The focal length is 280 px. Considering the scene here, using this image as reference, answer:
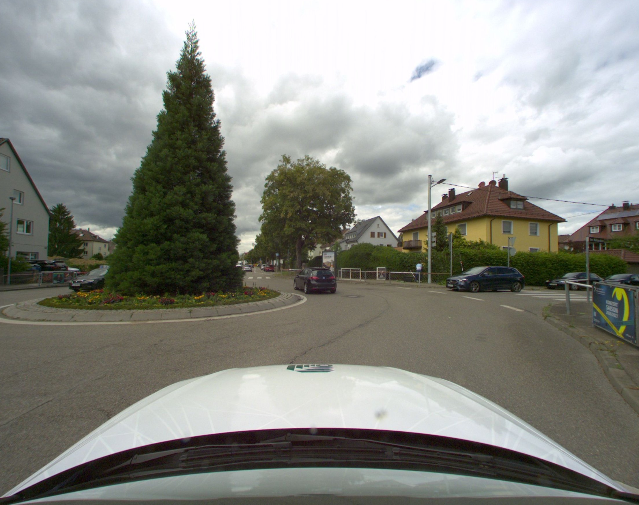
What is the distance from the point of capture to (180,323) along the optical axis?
7.13 meters

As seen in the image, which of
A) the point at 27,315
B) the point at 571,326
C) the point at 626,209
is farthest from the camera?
the point at 626,209

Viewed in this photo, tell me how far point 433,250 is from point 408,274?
513 centimetres

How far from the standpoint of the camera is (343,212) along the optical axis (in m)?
38.9

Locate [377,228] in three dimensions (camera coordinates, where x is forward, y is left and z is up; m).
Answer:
(63.90, -12.76, 5.30)

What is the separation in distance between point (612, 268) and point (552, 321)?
27.6 m

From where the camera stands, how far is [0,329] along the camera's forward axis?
20.5 ft

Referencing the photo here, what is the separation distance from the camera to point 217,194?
1230 cm

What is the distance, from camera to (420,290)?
17244 millimetres

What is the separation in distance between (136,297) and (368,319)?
325 inches

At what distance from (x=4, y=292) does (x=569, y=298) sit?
28.8m

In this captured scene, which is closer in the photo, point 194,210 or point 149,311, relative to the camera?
point 149,311

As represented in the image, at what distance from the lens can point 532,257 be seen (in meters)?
24.0

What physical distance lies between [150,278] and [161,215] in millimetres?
2426

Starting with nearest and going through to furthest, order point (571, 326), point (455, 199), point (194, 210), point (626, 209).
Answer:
point (571, 326) < point (194, 210) < point (455, 199) < point (626, 209)

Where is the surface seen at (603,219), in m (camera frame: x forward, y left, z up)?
(47.83, -45.68, 5.21)

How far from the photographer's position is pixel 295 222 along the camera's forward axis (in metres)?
31.5

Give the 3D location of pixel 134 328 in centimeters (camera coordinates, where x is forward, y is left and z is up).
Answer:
(650, 448, -181)

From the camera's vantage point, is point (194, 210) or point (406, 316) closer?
point (406, 316)

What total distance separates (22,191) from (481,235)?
46795mm

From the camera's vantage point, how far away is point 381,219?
64.0 m

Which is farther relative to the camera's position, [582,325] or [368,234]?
[368,234]

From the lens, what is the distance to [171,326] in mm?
6735
